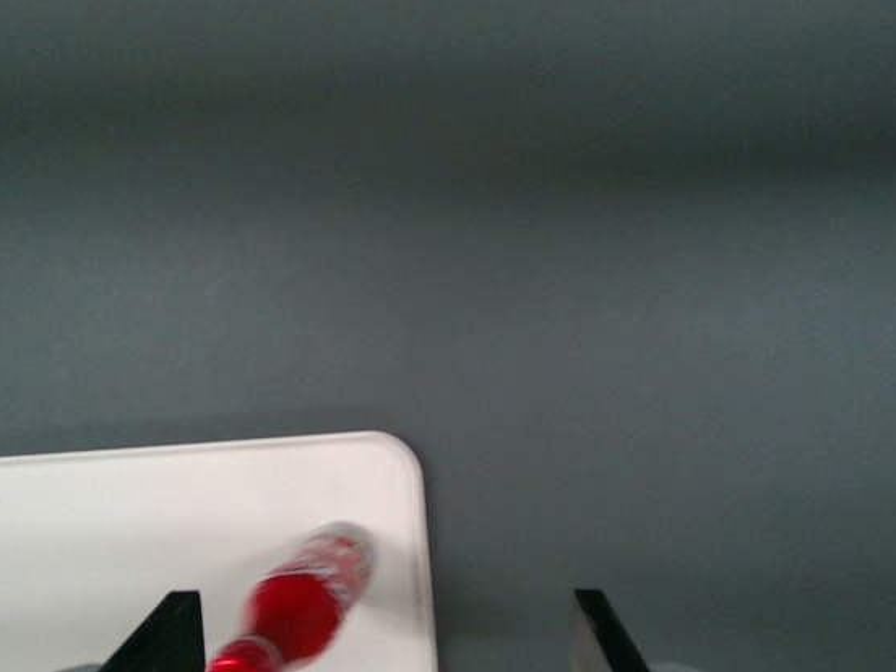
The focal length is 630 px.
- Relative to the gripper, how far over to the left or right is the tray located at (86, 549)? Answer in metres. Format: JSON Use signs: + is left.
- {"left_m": 0.225}
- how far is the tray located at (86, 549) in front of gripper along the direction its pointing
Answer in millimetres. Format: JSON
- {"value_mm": 269}
